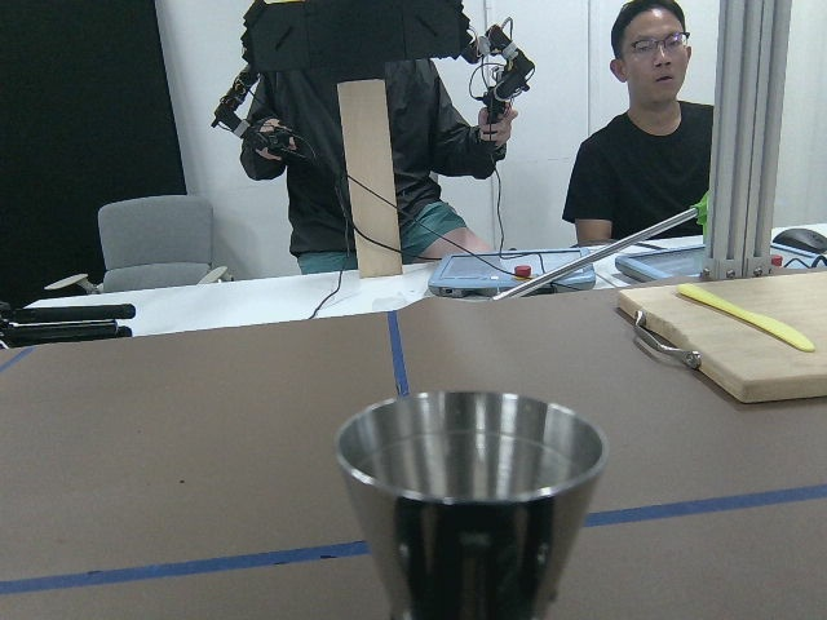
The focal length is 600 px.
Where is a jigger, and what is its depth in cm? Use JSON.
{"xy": [458, 526], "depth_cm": 18.0}
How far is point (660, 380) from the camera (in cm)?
45.8
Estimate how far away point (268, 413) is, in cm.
46.2
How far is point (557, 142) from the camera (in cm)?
253.2
